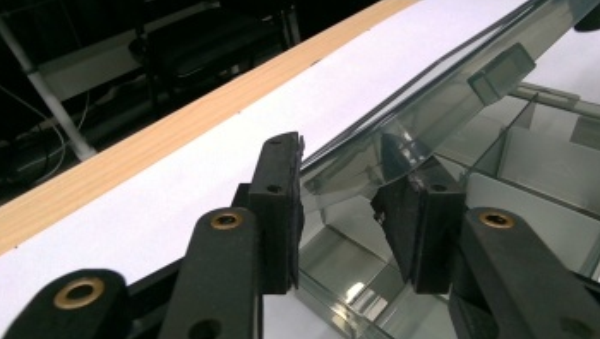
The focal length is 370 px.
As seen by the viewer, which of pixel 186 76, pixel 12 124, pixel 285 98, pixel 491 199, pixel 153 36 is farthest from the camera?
pixel 12 124

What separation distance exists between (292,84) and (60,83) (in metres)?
1.320

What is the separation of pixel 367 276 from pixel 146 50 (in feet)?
3.360

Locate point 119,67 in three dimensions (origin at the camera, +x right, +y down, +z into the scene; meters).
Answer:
(-0.705, -0.399, 1.471)

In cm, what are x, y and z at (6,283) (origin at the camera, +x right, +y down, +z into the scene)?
(-18.7, 7.2, 24.4)

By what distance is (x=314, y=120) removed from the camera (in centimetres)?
32.5

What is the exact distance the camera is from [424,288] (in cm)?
8.4

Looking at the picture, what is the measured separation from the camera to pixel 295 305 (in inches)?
7.74

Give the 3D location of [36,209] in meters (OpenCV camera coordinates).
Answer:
(-0.227, 0.035, 0.329)

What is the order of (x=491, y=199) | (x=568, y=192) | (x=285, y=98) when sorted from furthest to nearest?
(x=285, y=98) > (x=568, y=192) > (x=491, y=199)

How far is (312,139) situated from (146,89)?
180.7 centimetres

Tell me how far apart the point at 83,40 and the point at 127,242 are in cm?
153.1

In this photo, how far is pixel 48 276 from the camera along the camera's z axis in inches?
9.53

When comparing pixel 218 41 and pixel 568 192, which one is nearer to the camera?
pixel 568 192

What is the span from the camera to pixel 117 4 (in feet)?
4.906

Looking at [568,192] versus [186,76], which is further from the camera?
[186,76]

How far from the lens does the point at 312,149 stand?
295 millimetres

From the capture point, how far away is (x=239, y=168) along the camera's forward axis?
29.2cm

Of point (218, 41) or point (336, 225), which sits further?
point (218, 41)

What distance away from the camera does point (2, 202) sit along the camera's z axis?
1366 millimetres

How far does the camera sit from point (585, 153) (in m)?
0.188

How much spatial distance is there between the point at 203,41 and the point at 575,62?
100.7 centimetres

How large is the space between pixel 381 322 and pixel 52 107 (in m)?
1.522
